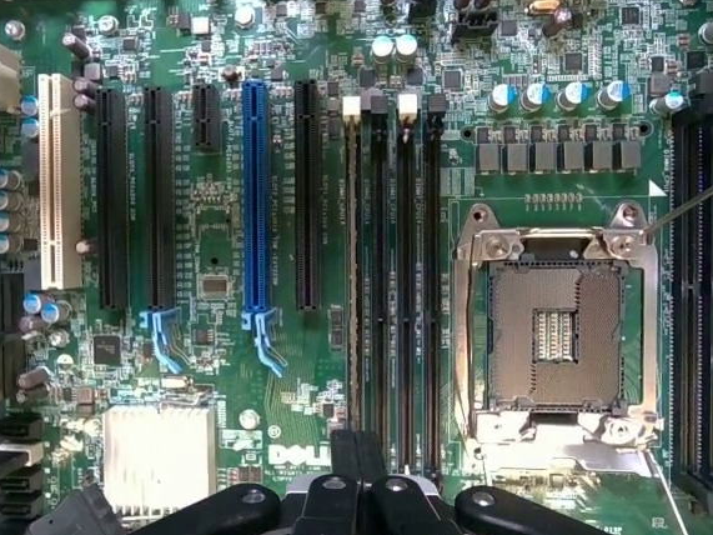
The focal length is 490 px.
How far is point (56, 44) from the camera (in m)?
0.21
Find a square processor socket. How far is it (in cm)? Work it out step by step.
Pixel: (553, 310)
Edge pixels: (558, 261), (558, 410)
Span in the image = 410 - 261 = 149 px
True span ≈ 5.8 cm
Depth = focal length * true span / span in the image = 490 * 5.8 / 149 = 19.1 cm
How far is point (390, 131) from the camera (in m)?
0.19
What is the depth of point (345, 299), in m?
0.20
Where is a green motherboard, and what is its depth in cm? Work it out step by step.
Pixel: (400, 153)
Edge pixels: (81, 253), (672, 253)
Span in the image = 672 - 81 = 591 px
True span ≈ 23.4 cm
Depth = focal length * true span / span in the image = 490 * 23.4 / 591 = 19.4 cm
